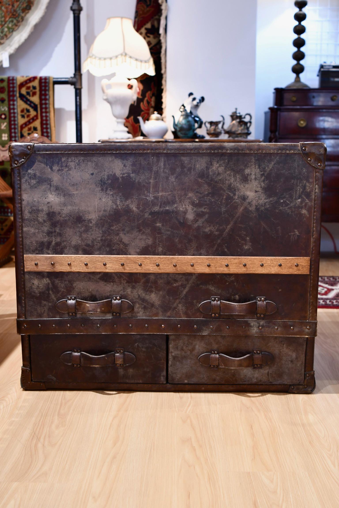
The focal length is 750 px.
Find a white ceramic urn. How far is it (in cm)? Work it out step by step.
Pixel: (120, 101)
Edges: (119, 75), (121, 139)
Apparent size = sqrt((121 - 119)**2 + (139 - 75)**2) = 64 px
Real size ~ 30.0 cm
Depth = focal length * real size / apparent size = 750 * 30.0 / 64 = 351.6 cm
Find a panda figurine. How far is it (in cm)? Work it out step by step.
Pixel: (193, 111)
Edges: (192, 92), (193, 137)
Apparent size = sqrt((193 - 192)**2 + (137 - 92)**2) = 45 px
Real size ~ 21.6 cm
Depth = focal length * real size / apparent size = 750 * 21.6 / 45 = 360.0 cm
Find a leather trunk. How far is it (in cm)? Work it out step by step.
Pixel: (167, 264)
Edges: (17, 261), (317, 266)
Apparent size = sqrt((317 - 17)**2 + (266 - 261)**2) = 300 px
Real size ~ 91.8 cm
Depth = focal length * real size / apparent size = 750 * 91.8 / 300 = 229.5 cm
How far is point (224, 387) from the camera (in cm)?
236.8
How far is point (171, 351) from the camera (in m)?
2.352
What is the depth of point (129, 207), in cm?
228.4
